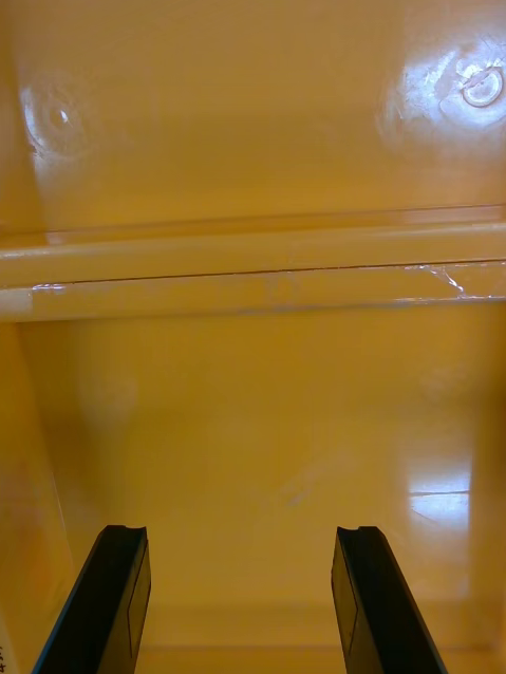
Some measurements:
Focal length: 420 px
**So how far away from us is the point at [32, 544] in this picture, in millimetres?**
244 millimetres

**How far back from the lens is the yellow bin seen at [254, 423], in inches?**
10.1 inches

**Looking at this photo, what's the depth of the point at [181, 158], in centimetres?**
21.2 centimetres

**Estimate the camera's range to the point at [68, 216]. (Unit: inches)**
8.7 inches

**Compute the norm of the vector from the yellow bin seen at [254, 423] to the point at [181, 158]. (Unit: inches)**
6.1 inches

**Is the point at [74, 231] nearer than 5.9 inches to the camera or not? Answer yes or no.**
no

